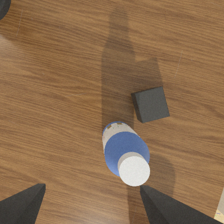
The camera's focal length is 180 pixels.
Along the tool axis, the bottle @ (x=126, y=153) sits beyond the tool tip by 66 millimeters.
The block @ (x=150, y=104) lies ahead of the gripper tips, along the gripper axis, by 158 millimeters.
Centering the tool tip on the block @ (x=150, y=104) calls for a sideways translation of 87 millimeters right.
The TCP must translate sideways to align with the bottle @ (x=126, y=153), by 35 millimeters right.
